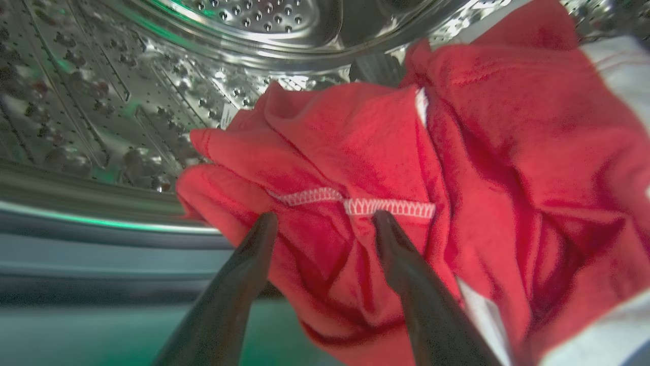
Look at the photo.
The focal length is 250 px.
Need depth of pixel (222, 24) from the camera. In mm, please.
approx. 306 millimetres
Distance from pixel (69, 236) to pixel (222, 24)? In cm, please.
approx. 31.3 centimetres
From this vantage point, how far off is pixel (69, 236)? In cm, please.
approx. 10.4 centimetres
